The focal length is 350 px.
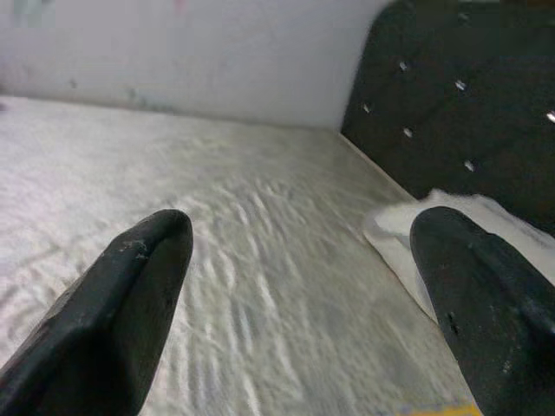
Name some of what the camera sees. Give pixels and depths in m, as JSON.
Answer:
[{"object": "white pillow", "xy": [395, 220], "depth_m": 0.764}]

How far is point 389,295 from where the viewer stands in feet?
2.292

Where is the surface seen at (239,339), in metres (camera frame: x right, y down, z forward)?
(-0.061, 0.200, 0.534)

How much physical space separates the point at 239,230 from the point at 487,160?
0.639 m

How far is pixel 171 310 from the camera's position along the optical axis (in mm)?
90

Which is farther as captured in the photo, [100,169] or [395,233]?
[100,169]

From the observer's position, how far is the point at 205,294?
0.597m

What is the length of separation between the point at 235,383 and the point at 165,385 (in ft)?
0.296

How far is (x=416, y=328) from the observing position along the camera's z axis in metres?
0.641

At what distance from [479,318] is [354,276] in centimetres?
67.4

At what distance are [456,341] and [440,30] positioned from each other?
117.7cm

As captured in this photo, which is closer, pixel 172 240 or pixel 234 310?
pixel 172 240

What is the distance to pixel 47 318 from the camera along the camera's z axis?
6.1cm

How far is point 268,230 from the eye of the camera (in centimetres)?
80.1

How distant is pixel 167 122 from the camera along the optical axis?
4.058 feet

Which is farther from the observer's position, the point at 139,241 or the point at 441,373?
the point at 441,373

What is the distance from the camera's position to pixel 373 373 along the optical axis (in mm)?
533

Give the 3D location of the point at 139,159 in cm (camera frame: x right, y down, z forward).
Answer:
(-38.6, -13.2, 96.5)
